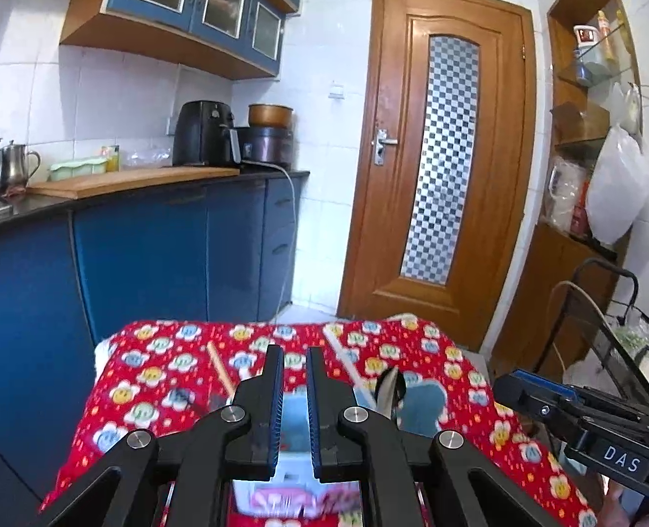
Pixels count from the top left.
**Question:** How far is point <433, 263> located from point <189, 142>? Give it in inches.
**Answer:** Roughly 50.2 inches.

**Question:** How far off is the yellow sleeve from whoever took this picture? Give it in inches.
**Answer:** This photo doesn't show any yellow sleeve.

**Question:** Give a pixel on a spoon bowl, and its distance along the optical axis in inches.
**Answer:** <391, 389>, 9.0 inches

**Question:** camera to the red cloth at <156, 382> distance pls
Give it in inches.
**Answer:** 13.2 inches, roughly.

